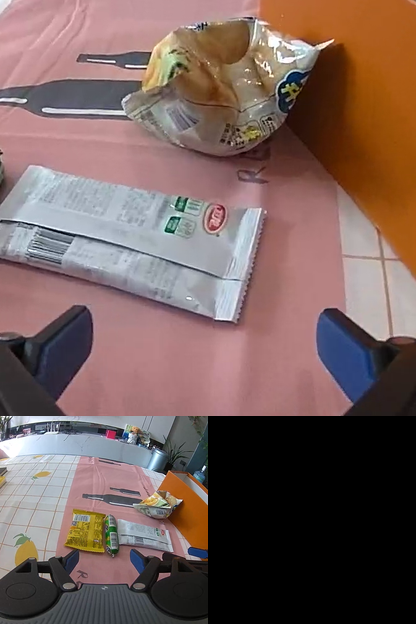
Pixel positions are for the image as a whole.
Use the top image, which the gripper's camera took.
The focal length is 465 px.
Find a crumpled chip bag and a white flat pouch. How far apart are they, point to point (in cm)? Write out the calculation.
Crumpled chip bag: pixel (229, 85), depth ~ 23.4 cm
White flat pouch: pixel (127, 243), depth ~ 21.6 cm
Difference in the image plane ~ 9.4 cm
Depth difference = 23.4 - 21.6 = 1.8 cm
Total distance = sqrt(difference in the image plane**2 + depth difference**2) = sqrt(9.4**2 + 1.8**2) = 9.6 cm
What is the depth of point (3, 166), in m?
0.262
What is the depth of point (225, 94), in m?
0.220
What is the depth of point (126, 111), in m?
0.279
